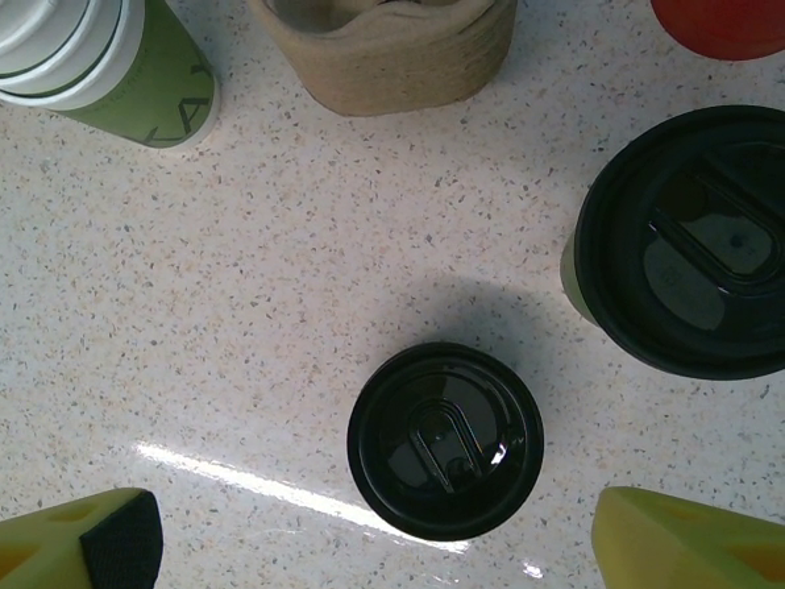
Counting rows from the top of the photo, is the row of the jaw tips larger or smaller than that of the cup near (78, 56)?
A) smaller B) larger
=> B
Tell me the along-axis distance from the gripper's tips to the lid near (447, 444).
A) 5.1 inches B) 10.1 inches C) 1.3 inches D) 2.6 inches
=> A
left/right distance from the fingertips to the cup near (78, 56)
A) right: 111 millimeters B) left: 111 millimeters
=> B
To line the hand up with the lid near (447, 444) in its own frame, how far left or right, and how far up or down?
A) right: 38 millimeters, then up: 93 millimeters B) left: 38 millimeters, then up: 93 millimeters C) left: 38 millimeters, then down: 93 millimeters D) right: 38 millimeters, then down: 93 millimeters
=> D
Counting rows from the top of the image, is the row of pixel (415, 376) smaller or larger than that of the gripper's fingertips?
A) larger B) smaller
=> B
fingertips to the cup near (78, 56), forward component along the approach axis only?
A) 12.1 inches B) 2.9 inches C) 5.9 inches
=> C
